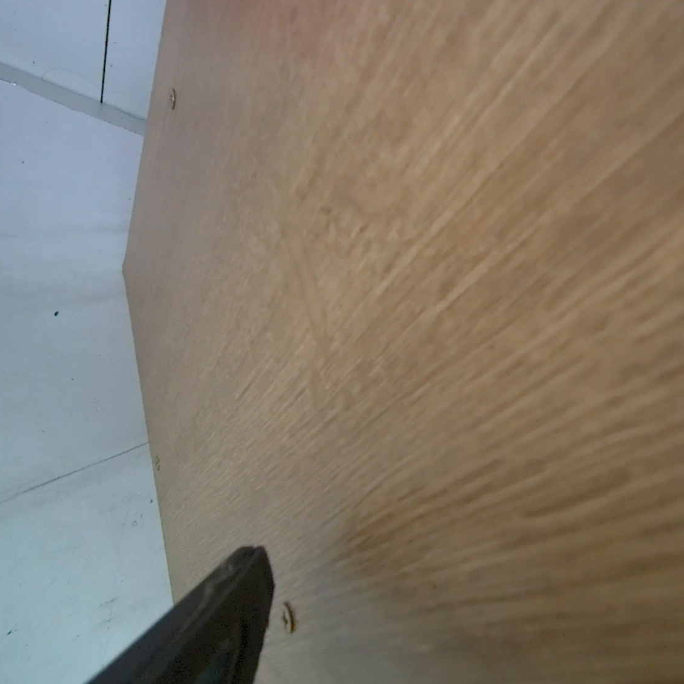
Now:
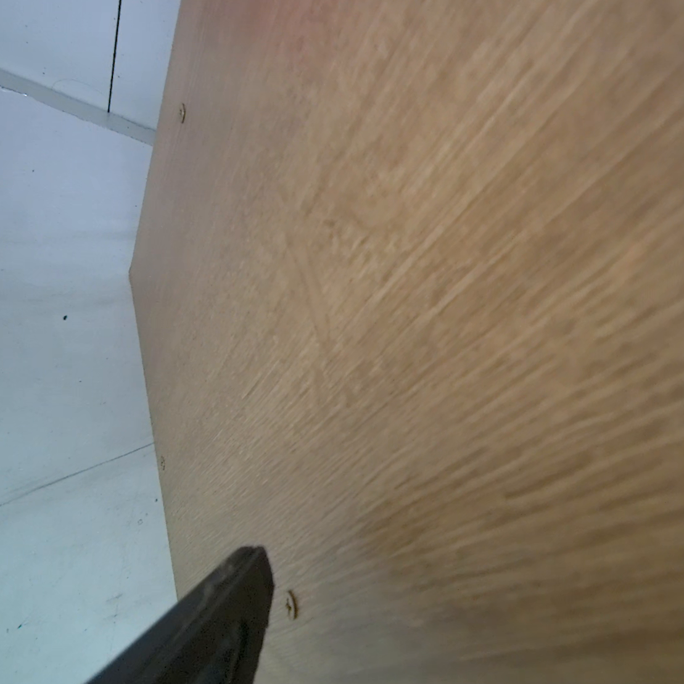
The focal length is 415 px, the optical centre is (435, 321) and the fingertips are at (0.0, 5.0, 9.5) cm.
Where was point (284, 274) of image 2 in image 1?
[277, 266]
